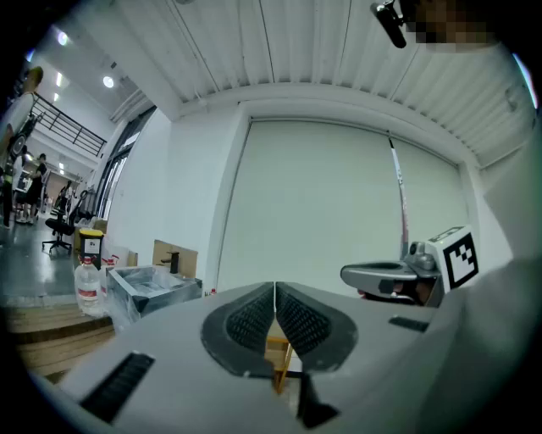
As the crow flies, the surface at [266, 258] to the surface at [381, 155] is 1.64 m.
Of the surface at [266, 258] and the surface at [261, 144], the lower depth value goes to the surface at [266, 258].
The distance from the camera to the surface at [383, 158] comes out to 1.07 m.
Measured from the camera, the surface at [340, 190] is 1.08 m away.
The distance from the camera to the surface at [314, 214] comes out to 1.07 m.
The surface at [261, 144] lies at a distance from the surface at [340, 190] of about 0.96 m.
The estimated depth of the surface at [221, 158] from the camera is 1.09 m.
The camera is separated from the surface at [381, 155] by 1.08 m.
